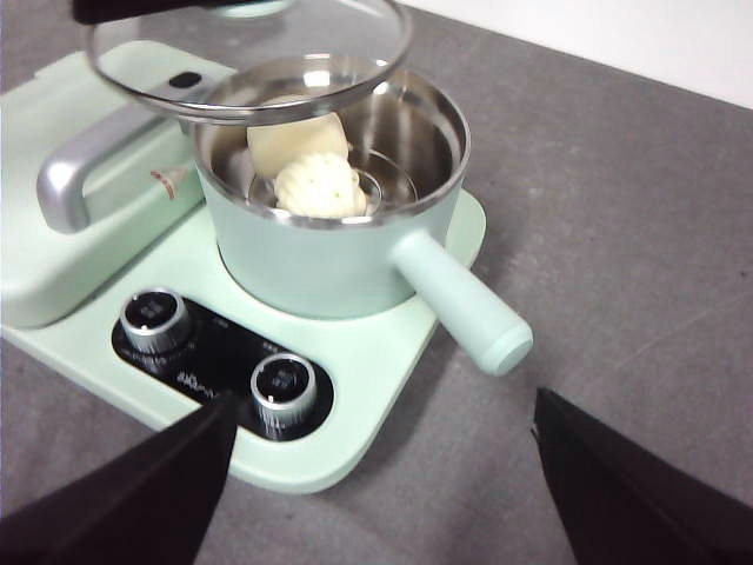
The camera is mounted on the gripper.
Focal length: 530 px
What is the remaining forward travel for the fingers to reach the buns @ (308, 165)? Round it. Reply in plain English.
To be level with the buns @ (308, 165), the gripper must still advance 21 cm.

What's the horizontal offset of the buns @ (308, 165) from the tool tip in this view? Round it. Reply in plain English.
The side-to-side move that centers the gripper on the buns @ (308, 165) is 5 cm to the left.

